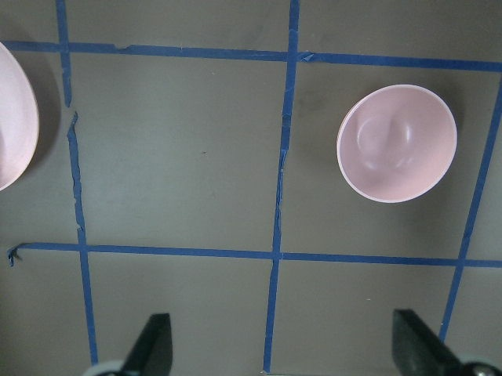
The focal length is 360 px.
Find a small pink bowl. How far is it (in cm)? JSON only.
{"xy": [396, 142], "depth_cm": 40.9}
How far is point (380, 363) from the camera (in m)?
0.512
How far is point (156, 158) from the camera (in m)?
0.422
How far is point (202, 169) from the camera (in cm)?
42.6
